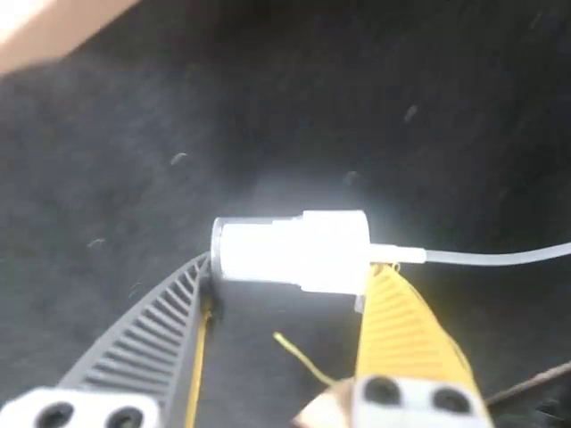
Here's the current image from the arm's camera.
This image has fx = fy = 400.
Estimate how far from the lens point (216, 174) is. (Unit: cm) about 14.9 cm
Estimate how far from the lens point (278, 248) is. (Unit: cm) about 12.0 cm
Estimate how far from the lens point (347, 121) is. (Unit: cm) about 14.3 cm
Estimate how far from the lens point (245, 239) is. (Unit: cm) about 12.2 cm
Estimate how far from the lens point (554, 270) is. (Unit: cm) about 16.5 cm
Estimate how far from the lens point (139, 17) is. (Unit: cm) about 13.0 cm
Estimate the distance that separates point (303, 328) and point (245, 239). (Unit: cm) about 7.1 cm
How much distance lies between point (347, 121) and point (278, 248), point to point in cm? about 5.4 cm
